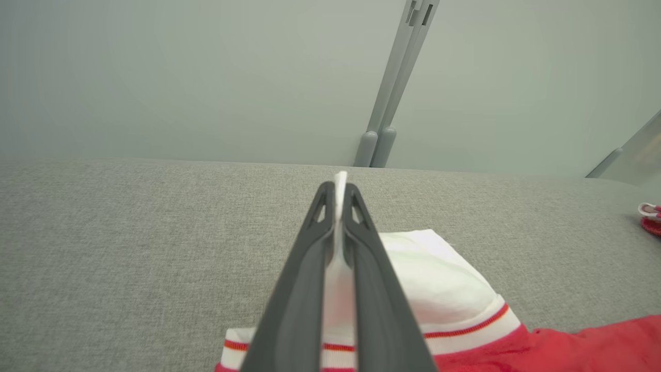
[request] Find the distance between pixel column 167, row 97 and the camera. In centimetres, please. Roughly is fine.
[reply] Approximately 43 cm
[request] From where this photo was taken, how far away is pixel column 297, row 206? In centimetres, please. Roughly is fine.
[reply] Approximately 21 cm
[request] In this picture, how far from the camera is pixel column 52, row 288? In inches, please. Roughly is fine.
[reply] Approximately 5 in
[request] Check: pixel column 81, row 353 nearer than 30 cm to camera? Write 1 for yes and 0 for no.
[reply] 1
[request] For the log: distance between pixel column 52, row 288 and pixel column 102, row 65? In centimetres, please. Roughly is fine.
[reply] Approximately 40 cm
